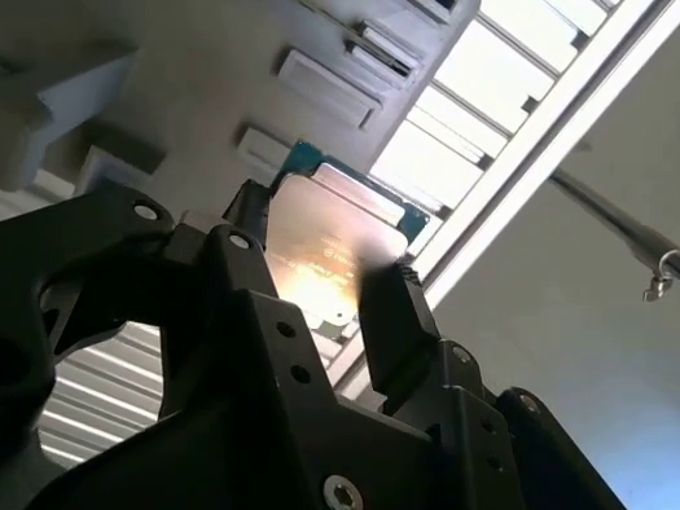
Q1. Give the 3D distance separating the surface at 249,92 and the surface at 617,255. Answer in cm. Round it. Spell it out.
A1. One hundred thirty-two centimetres

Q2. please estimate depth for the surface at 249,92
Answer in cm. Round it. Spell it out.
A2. Twenty-eight centimetres

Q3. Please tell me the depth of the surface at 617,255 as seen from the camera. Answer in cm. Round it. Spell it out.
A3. One hundred thirty-six centimetres

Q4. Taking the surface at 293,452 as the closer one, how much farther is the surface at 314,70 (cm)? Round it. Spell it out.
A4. Twenty-one centimetres

